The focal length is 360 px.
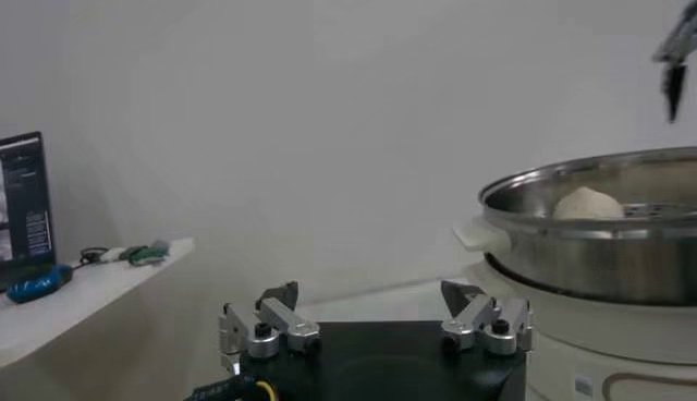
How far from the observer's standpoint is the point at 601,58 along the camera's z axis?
25.09 inches

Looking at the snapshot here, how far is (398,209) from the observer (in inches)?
28.18

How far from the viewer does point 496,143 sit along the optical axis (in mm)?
678

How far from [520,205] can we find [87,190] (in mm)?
818

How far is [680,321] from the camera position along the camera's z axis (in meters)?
0.274

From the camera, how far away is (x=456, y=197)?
27.77 inches

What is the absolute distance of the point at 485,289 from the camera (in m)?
0.399

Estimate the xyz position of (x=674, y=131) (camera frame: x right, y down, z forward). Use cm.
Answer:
(59.9, -13.4, 65.7)

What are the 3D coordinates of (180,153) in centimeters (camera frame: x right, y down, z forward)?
(-34.2, -10.1, 70.9)

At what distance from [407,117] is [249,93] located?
303 millimetres

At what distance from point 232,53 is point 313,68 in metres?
0.154

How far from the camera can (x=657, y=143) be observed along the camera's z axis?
0.663 m

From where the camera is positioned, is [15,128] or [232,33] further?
[15,128]

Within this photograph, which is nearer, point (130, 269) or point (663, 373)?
point (663, 373)

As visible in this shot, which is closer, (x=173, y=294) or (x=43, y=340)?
(x=43, y=340)

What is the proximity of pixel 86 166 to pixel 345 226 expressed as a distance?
1.779ft

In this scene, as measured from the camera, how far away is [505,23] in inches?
24.94
